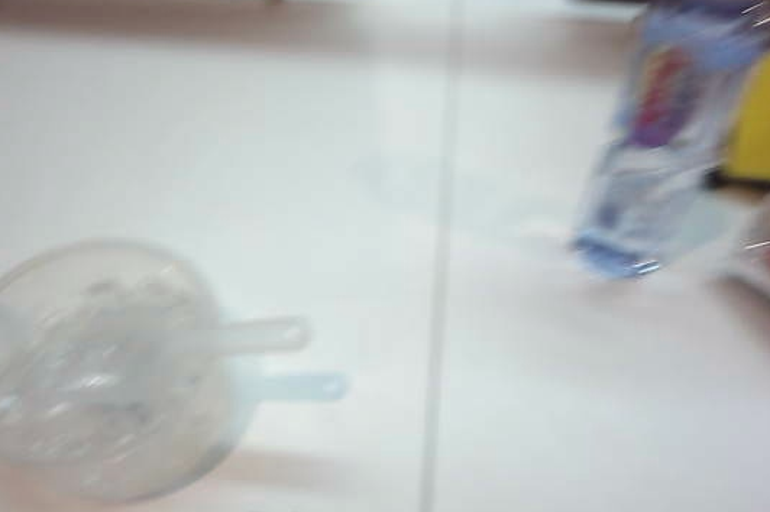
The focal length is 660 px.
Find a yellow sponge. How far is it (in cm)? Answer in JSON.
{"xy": [763, 139], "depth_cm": 52.3}
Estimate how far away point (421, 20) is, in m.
0.705
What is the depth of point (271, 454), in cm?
41.0
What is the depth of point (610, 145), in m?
0.430
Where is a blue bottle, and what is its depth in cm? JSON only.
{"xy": [708, 26], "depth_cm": 33.6}
